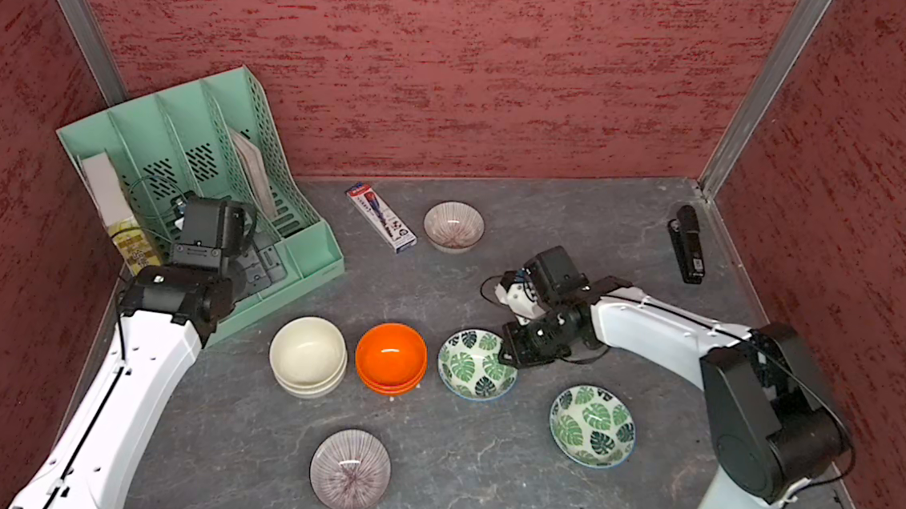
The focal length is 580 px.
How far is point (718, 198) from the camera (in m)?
1.266
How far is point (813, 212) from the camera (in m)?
0.977
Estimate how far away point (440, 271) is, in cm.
108.8
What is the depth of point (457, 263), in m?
1.099
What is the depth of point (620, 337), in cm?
65.2
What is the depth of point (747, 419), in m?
0.479
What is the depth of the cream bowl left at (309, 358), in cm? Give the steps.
Edges: (309, 314), (309, 402)
Real size: about 13.1 cm
Apparent size = 402 - 314 = 88 px
Depth = focal length * real size / apparent size = 580 * 13.1 / 88 = 86.3 cm
